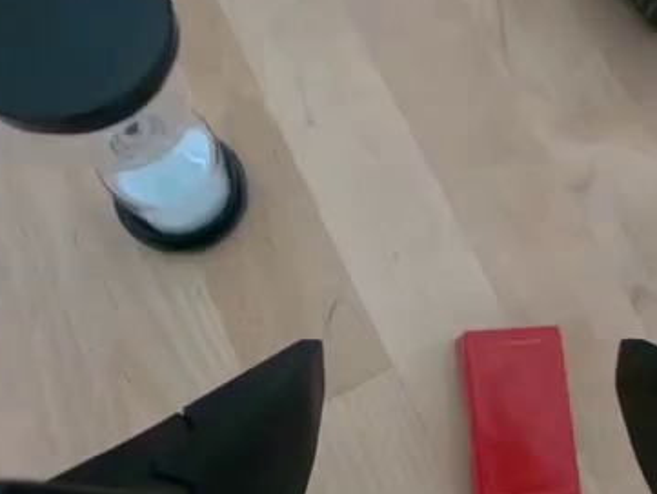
(1) In the camera image, is it false that the black cap near x=59, y=37 isn't on the small red block near x=525, y=480's right?
[A] no
[B] yes
Solution: A
(2) If a tool sweeps the black cap near x=59, y=37 rightward in the camera image, does the black cap near x=59, y=37 get closer to the small red block near x=525, y=480?
[A] no
[B] yes
Solution: B
(3) In top-left-origin pixel coordinates, is the y of the small red block near x=525, y=480 minus the y of the black cap near x=59, y=37 positive or negative?
[A] positive
[B] negative
Solution: A
(4) A scanner reads this picture one horizontal line at a time, beginning with the bottom line. Which of the black cap near x=59, y=37 or the small red block near x=525, y=480 does it reach first?
[A] the black cap
[B] the small red block
Solution: B
